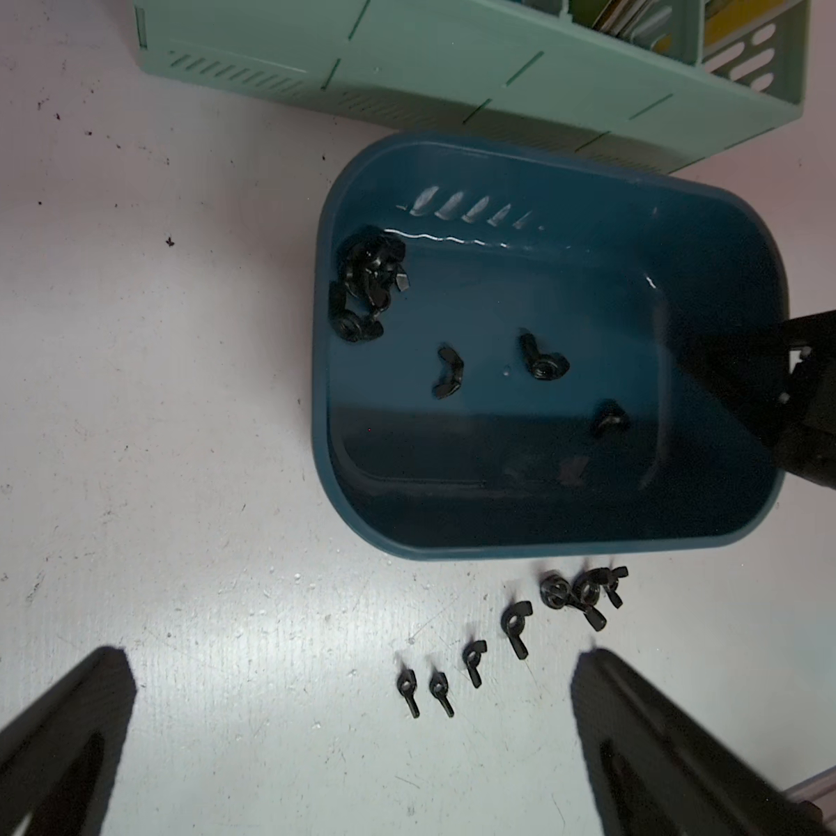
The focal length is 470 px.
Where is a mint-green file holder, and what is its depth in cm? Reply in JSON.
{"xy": [476, 65], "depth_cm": 20.5}
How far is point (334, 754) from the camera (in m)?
0.265
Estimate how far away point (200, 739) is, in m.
0.239
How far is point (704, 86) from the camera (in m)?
0.218
